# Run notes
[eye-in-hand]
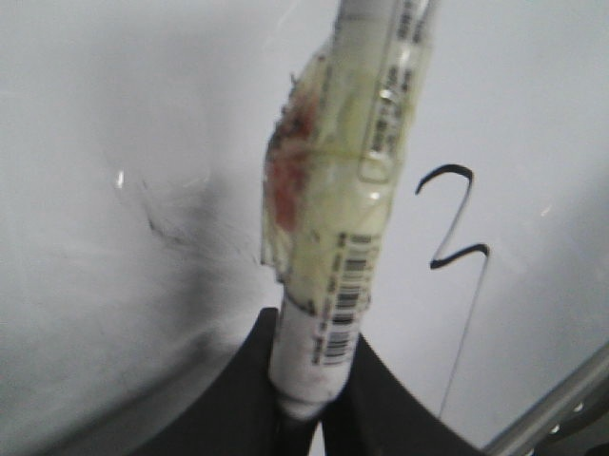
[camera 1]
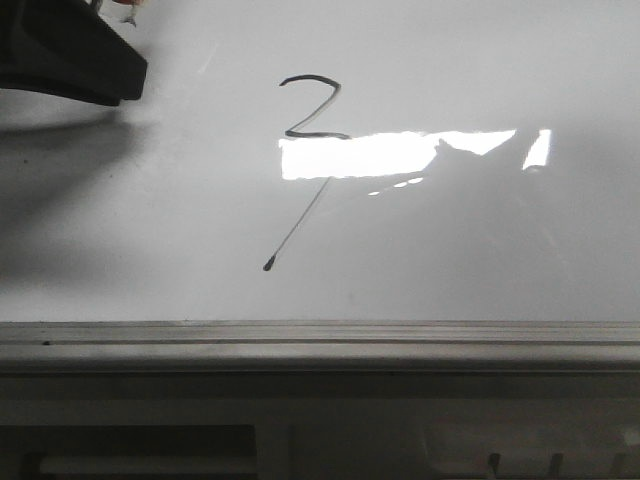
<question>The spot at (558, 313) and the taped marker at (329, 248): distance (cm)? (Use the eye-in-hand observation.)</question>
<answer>About 22 centimeters, straight-line.</answer>
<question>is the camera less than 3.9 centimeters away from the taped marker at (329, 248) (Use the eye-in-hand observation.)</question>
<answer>No</answer>
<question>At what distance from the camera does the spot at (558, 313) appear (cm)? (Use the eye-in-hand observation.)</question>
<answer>It's 25 centimeters away.</answer>
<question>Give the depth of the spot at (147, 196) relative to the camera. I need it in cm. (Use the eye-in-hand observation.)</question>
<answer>Around 12 centimeters.</answer>
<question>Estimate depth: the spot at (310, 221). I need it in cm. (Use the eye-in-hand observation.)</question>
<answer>I'd say 7 centimeters.</answer>
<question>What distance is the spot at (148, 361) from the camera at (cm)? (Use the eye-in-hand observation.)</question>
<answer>It's roughly 13 centimeters from the lens.</answer>
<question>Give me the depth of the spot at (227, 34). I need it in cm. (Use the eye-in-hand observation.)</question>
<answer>Estimated at 13 centimeters.</answer>
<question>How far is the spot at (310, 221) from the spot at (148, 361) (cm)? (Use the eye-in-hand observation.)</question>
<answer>Around 9 centimeters, point to point.</answer>
